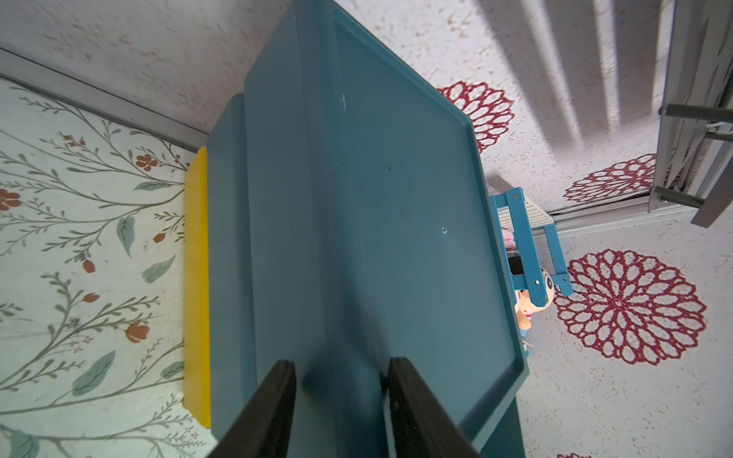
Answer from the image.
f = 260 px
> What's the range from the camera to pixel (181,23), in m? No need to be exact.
Its depth is about 0.20 m.
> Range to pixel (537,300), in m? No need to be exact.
0.38 m, roughly.
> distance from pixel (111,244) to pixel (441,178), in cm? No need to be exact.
That's roughly 27 cm.
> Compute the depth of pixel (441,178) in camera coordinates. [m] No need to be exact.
Looks like 0.18 m.
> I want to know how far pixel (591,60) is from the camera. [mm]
About 258 mm.
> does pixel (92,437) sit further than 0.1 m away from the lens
yes
